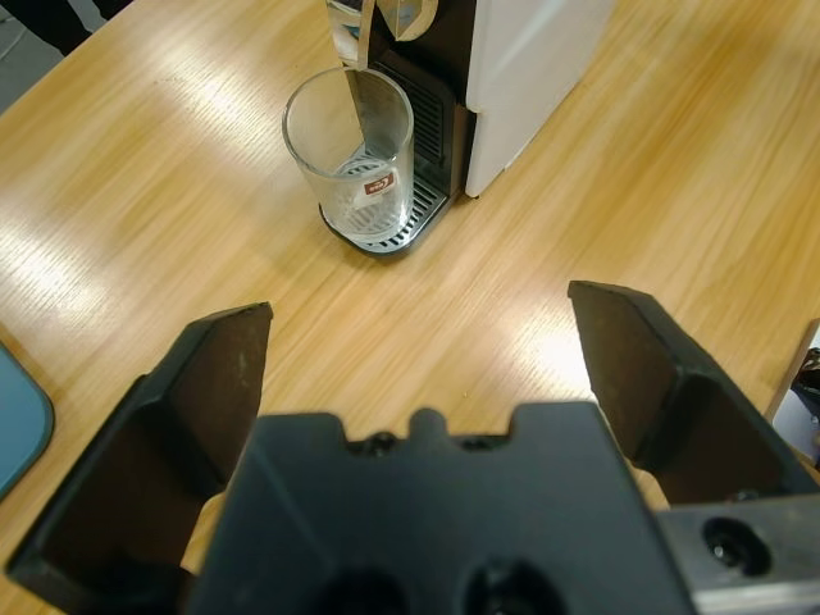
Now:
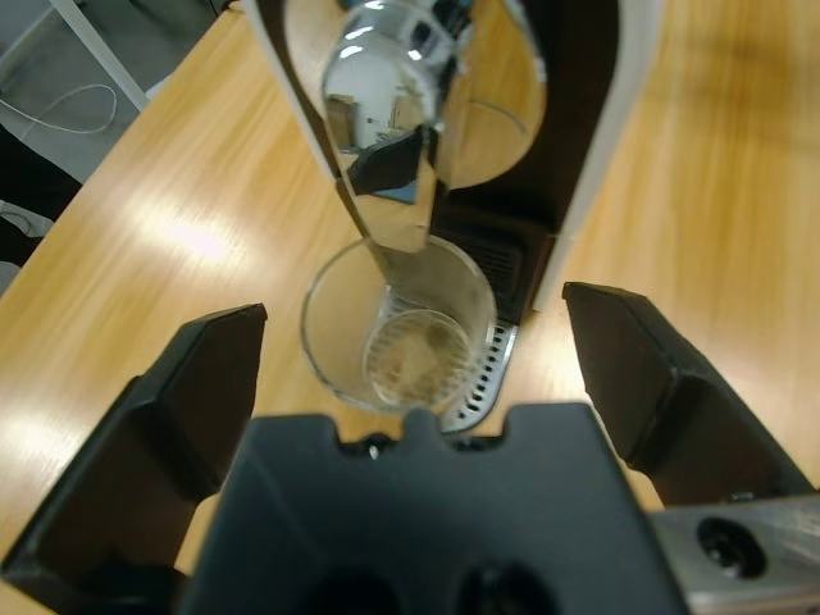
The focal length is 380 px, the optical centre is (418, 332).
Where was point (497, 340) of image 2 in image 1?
[428, 202]
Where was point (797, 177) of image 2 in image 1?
[708, 162]
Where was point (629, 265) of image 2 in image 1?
[550, 187]
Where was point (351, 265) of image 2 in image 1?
[330, 88]
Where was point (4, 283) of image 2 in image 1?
[25, 86]
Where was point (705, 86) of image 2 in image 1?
[675, 69]
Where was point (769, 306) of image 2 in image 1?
[635, 245]
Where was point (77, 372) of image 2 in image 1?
[106, 140]
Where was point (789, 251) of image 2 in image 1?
[671, 213]
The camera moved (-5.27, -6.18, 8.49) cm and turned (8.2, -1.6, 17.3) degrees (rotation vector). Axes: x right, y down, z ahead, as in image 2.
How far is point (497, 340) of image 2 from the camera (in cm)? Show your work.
Match in image 1: (428, 202)
Lens distortion: small
Corrected for the turn = (428, 202) rotated by (-8.2, 1.6, -17.3) degrees = (408, 261)
Disparity in x = 408 − 497 = -89 px
Pixels from centre = 408 − 418 = -10 px
Depth = (focal length × move right − pixels from centre × move ahead) / disparity = (380 × (-5.27) − (-10) × 8.49) / (-89) = (-2002.6 − (-84.9)) / (-89) = -1917.7 / (-89) = 21.5 cm
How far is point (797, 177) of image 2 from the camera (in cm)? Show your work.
Match in image 1: (708, 162)
Lens distortion: too large to triangulate
Depth ≈ 25.8 cm
